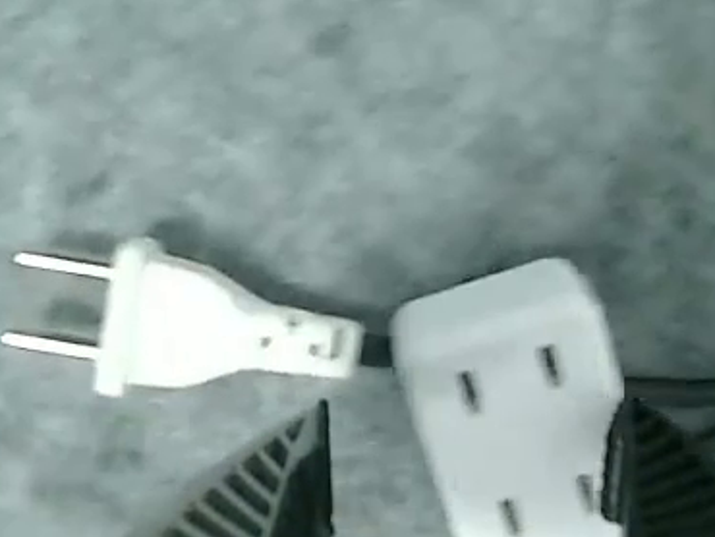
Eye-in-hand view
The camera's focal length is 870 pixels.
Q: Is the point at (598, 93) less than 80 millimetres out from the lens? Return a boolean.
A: False
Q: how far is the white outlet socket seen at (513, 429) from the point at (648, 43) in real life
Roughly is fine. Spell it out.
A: Sixty-seven millimetres.
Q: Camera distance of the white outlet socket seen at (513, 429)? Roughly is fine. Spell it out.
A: One hundred thirty-four millimetres.
